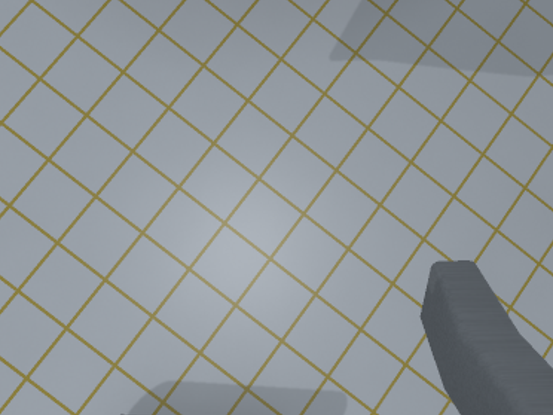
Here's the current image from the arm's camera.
> How far into the scene is the spot at pixel [470, 60], counting from the camera? Use centimetres.
23.8 centimetres.
> What's the length of the vector from the spot at pixel [466, 232] to the spot at pixel [470, 60]? Use centimetres.
5.8 centimetres.
> How far away does the spot at pixel [89, 307] sit from the point where this was shot? Use centimetres.
20.1 centimetres.
> Give the depth of the spot at pixel [234, 229] relative to the camera. Use centimetres.
21.3 centimetres.
> The spot at pixel [202, 84] is less than 10 centimetres from camera, true?
No.
> From where this photo was taken, how far away is the spot at pixel [528, 237]? Use centimetres.
23.3 centimetres.
> Range to the spot at pixel [231, 298]? Use centimetres.
21.0 centimetres.
> How far away does the spot at pixel [466, 232] sit from the point where this was shot? Use centimetres.
22.9 centimetres.
